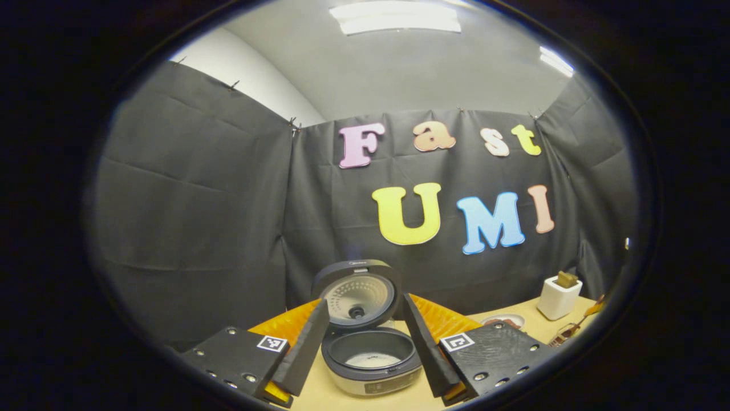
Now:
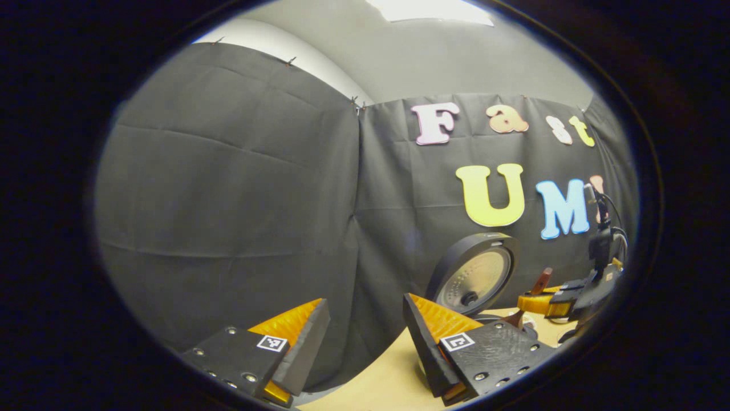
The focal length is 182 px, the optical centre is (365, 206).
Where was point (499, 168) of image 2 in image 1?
[416, 188]
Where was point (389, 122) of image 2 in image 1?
[318, 145]
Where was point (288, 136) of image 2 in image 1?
[221, 165]
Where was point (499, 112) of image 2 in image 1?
[427, 129]
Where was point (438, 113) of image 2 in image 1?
[363, 135]
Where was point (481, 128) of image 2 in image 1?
[405, 148]
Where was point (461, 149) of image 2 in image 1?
[381, 170]
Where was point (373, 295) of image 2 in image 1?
hidden
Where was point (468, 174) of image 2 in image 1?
[383, 196]
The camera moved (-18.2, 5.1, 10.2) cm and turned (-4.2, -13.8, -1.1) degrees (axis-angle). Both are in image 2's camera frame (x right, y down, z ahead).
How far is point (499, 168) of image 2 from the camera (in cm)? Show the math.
Same point in image 1: (416, 188)
Lens distortion: too large to triangulate
Depth by eye ≈ 68.6 cm
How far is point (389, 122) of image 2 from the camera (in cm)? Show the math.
Same point in image 1: (318, 145)
Lens distortion: too large to triangulate
Depth by eye ≈ 103.4 cm
